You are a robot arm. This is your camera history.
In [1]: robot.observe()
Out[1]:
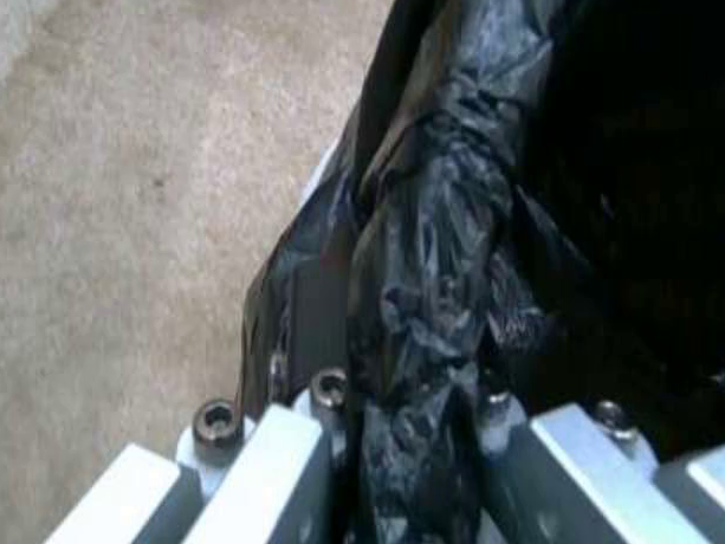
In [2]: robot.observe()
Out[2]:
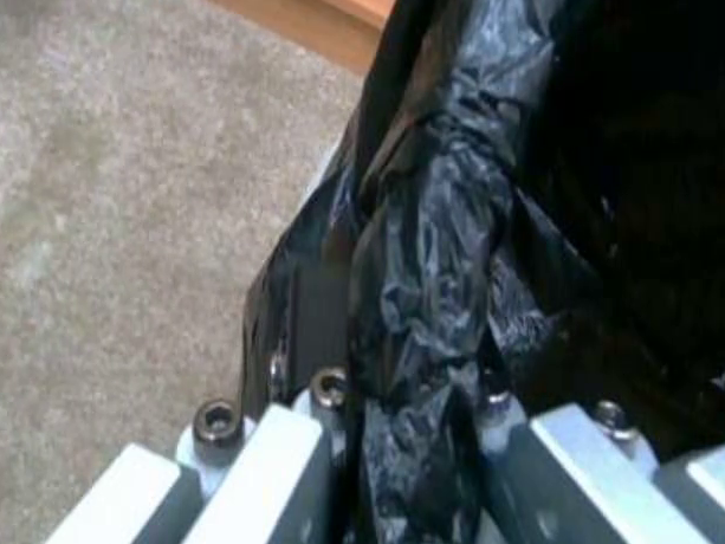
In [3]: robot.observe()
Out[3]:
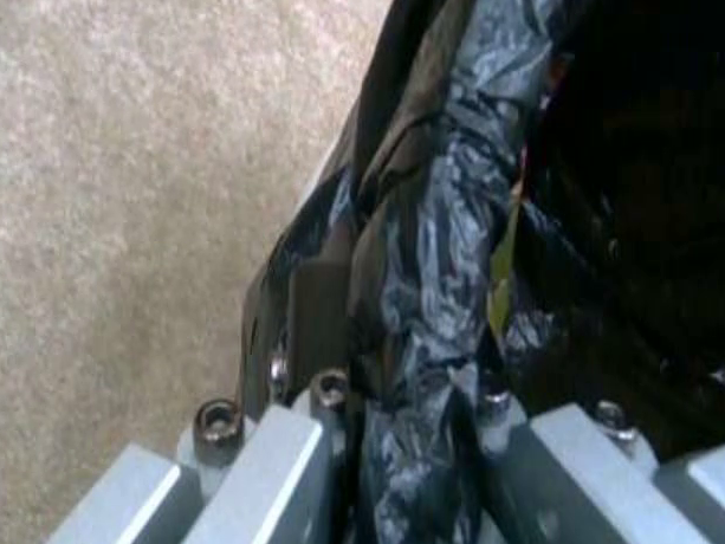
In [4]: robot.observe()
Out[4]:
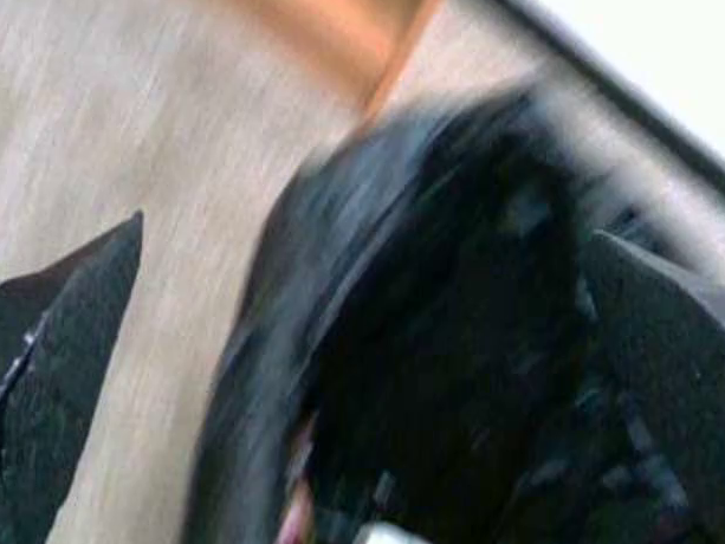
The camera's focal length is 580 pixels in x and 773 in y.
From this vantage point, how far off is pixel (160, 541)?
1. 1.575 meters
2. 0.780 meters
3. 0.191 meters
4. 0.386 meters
4.
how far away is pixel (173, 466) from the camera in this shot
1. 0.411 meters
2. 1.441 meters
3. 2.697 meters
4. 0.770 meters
1.
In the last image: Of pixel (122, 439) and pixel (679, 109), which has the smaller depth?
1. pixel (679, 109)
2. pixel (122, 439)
2.
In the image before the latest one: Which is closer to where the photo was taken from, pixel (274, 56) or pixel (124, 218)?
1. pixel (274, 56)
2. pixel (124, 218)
2.
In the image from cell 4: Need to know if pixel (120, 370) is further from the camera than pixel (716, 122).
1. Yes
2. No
2.
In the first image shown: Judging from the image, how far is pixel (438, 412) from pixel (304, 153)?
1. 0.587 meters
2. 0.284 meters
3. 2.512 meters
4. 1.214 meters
1.
